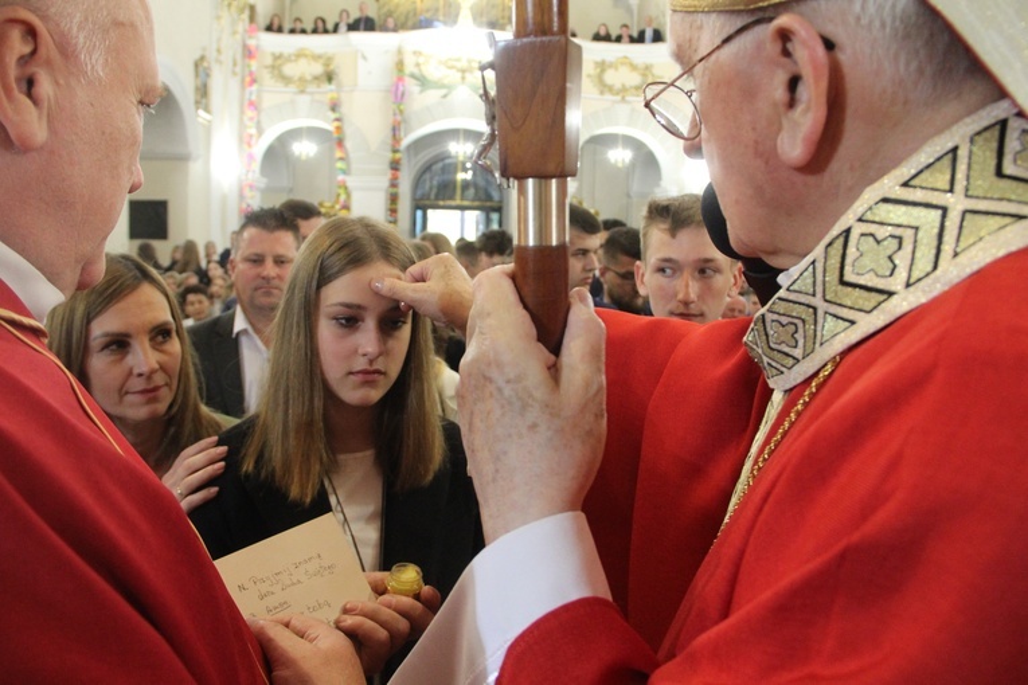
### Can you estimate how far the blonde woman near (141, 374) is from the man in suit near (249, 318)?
The distance is about 678 mm.

